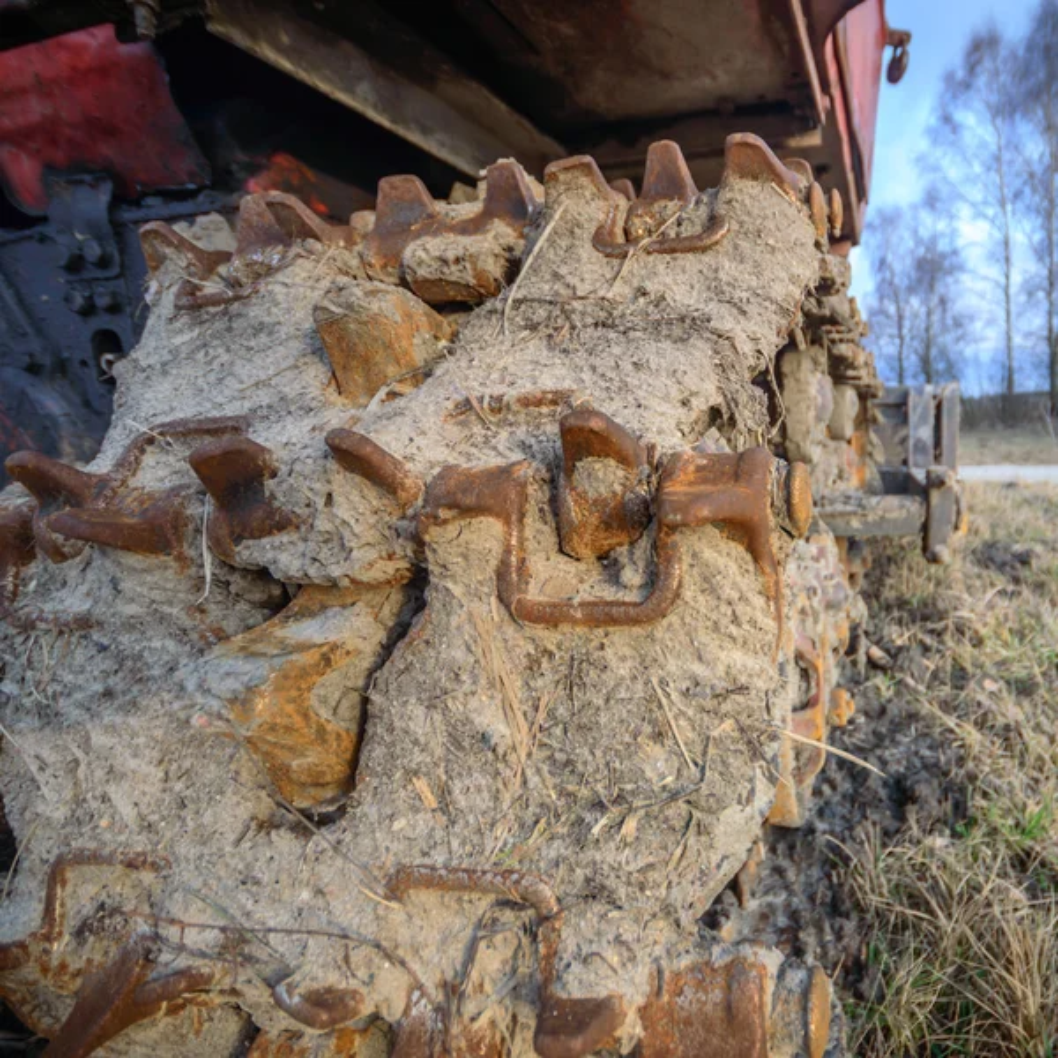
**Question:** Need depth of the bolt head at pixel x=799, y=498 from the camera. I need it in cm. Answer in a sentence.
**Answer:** The depth is 55.4 centimeters.

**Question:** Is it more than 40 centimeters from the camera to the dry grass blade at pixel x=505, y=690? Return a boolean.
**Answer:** true

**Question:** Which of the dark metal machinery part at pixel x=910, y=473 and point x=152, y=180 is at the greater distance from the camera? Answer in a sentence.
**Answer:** The dark metal machinery part at pixel x=910, y=473 sits farther back.

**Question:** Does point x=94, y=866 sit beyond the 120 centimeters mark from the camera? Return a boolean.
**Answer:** false

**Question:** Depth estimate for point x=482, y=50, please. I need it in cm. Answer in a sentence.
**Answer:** I'd say 101.7 centimeters.

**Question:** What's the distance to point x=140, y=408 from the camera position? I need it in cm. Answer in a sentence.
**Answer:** It's about 80.3 centimeters away.

